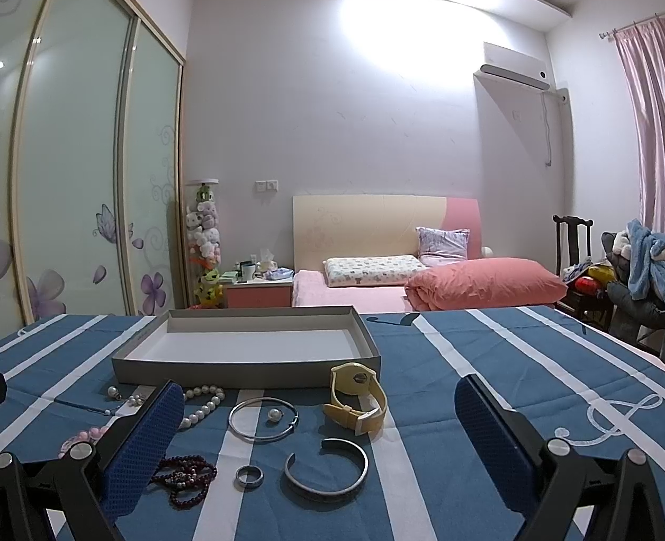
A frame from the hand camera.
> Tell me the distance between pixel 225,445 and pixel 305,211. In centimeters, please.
220
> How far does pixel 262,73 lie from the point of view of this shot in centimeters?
223
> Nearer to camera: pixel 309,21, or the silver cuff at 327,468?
silver cuff at 327,468
